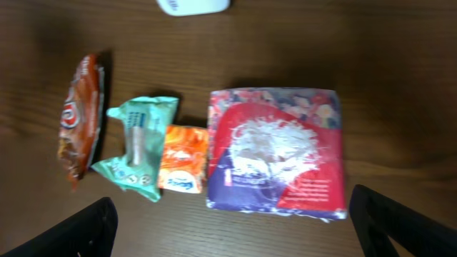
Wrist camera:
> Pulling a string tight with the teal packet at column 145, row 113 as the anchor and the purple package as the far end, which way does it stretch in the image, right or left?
right
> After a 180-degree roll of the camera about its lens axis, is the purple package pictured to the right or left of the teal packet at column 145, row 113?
left
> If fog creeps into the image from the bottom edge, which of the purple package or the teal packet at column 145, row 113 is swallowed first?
the purple package
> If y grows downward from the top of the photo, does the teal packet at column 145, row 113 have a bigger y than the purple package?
no
